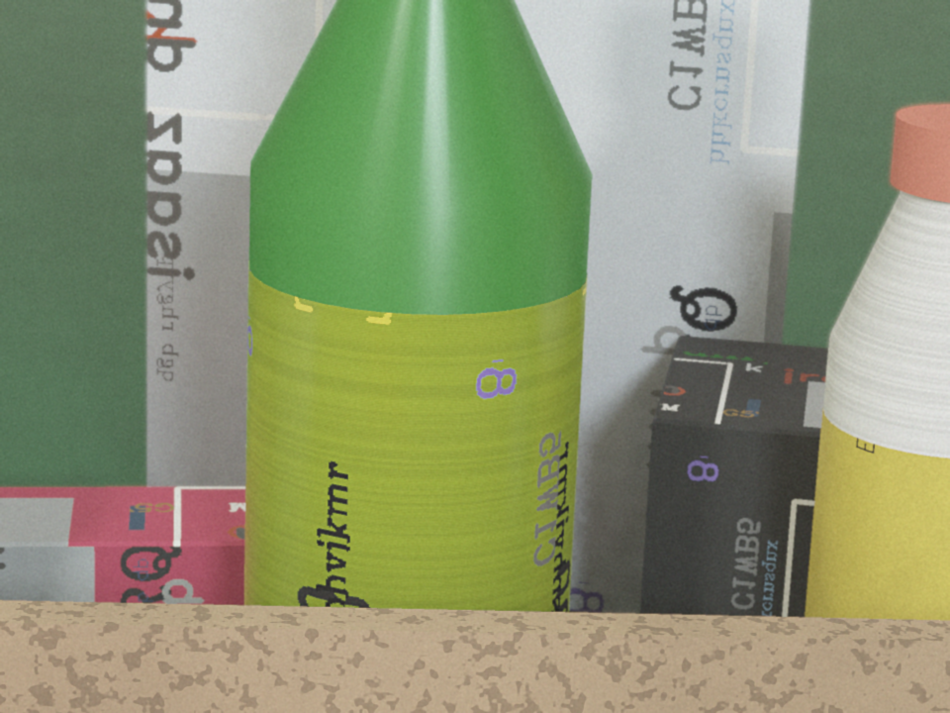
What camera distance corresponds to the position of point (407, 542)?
17.49 inches

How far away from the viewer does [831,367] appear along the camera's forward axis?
471 millimetres

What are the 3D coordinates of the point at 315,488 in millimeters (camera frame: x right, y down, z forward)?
(-29, 24, 447)

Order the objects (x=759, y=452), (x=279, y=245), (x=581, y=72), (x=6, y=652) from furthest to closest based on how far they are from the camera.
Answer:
(x=581, y=72) → (x=759, y=452) → (x=279, y=245) → (x=6, y=652)

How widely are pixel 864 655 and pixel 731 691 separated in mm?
23

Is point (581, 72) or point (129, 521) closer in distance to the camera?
point (129, 521)

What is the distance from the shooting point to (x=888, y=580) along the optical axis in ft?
1.525

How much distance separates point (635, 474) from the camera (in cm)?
58.7

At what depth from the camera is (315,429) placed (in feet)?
1.455

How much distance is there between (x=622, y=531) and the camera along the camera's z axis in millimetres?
591

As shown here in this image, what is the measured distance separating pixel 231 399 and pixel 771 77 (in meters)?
0.153

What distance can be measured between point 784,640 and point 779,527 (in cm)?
11.5

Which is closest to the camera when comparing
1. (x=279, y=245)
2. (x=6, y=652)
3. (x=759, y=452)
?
(x=6, y=652)

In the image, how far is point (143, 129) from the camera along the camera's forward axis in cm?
112.1

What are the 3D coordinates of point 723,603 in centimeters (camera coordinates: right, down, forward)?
(5.4, 5.3, 52.3)

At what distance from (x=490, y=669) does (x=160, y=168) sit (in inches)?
8.54

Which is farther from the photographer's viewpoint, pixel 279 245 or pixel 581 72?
pixel 581 72

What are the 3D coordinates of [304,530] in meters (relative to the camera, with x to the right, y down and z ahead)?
(-0.032, 0.032, 0.450)

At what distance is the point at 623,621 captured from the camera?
0.407m

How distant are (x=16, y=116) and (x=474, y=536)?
29.02 inches

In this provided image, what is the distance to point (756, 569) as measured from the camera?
0.520 m

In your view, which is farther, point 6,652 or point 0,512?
point 0,512

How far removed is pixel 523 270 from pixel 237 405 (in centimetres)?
17.5
